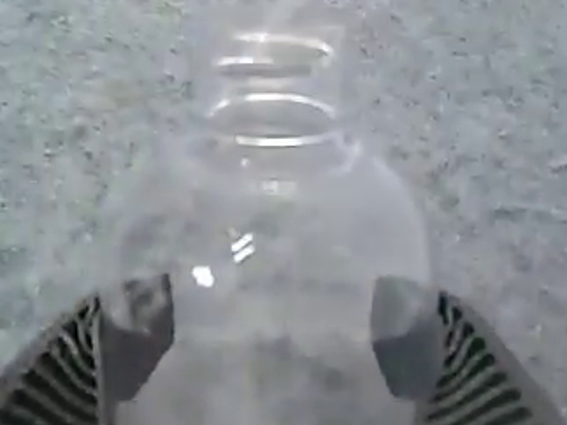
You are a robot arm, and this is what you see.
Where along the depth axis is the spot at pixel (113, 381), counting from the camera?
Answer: 106 mm, roughly.
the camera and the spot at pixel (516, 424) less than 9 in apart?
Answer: yes
